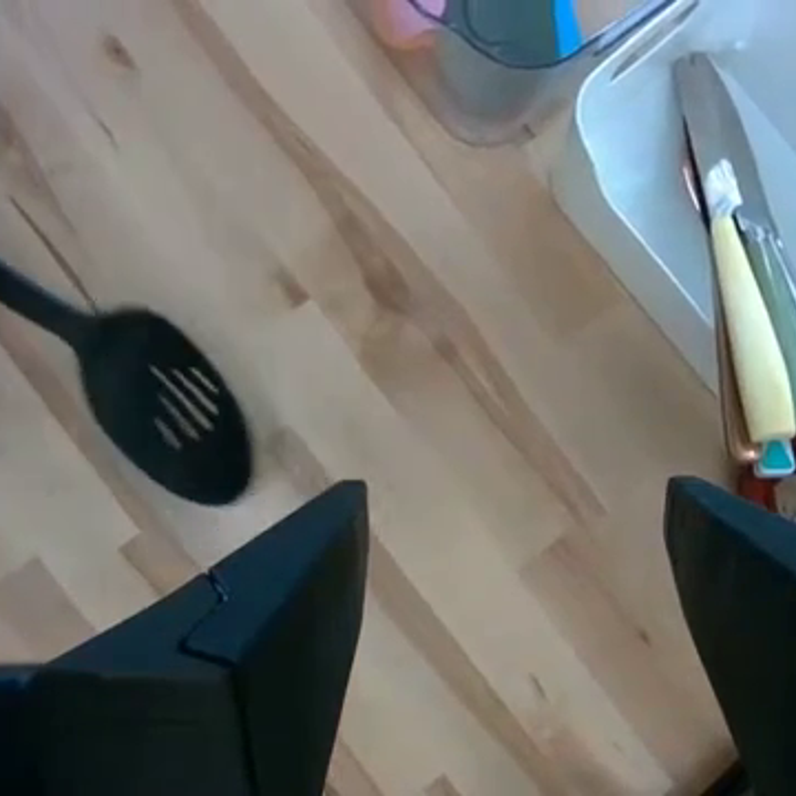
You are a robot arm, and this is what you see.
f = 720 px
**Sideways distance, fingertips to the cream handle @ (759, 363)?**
Right: 11.2 centimeters.

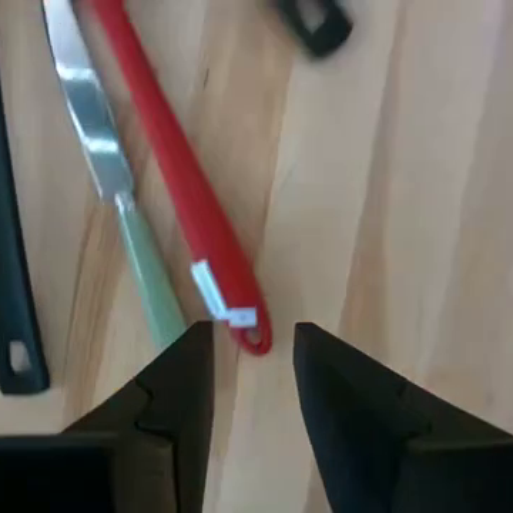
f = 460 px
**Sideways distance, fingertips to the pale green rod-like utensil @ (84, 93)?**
Left: 7.0 centimeters.

